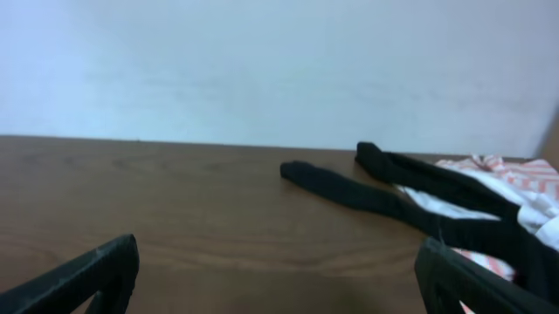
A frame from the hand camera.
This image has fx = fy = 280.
Question: Teleop check — nudging the hand 0.11 m forward, would it still be short of the black garment @ x=500, y=239?
Answer: yes

Question: Gripper needs to go left or right to reach the black garment @ x=500, y=239?
Answer: right

